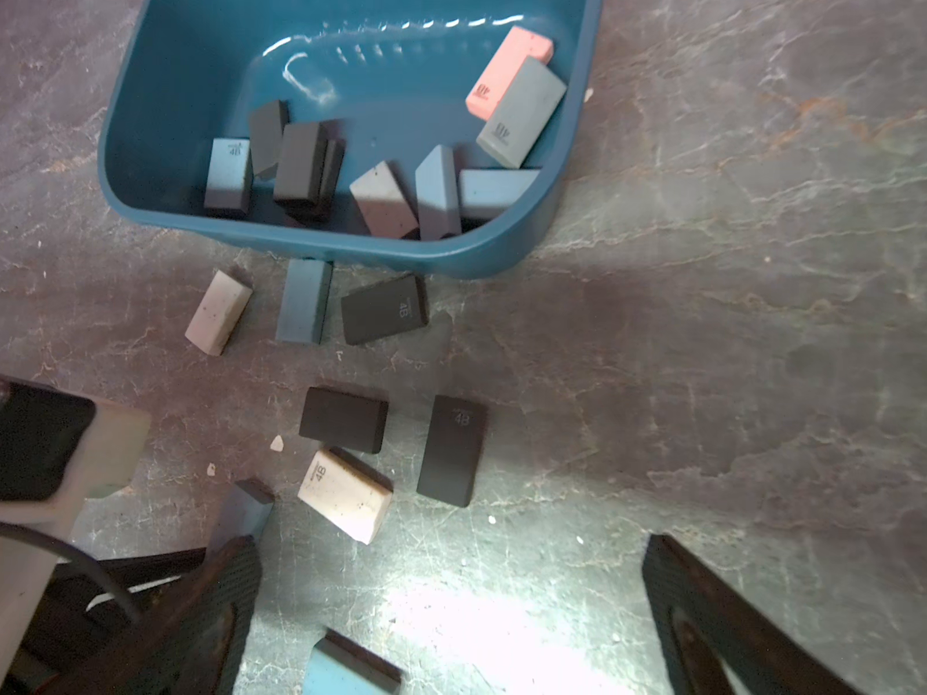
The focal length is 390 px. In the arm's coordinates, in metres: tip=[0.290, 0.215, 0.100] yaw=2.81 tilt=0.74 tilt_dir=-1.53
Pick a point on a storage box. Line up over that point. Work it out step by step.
Storage box: pixel (323, 244)
Going straight down, the gripper lands at: (515, 502)
Error right in the image ≈ -0.060 m
Error up in the image ≈ 0.096 m
Image right, in the arm's axes = (cos(yaw), sin(yaw)) = (cos(2.81), sin(2.81)) = (-0.946, 0.326)
Image up, in the arm's axes = (-sin(yaw), cos(yaw)) = (-0.326, -0.946)
Move = error right * image right + error up * image up = -0.060 * (-0.946, 0.326) + 0.096 * (-0.326, -0.946) = (0.025, -0.110) m
Target = tip + move = (0.290, 0.215) + (0.025, -0.110) = (0.315, 0.105) m
Distance to move = sqrt(0.025^2 + (-0.110)^2) = 0.113 m
Lined up to begin with (within 0.02 m)? 0.113 >= 0.02, so no
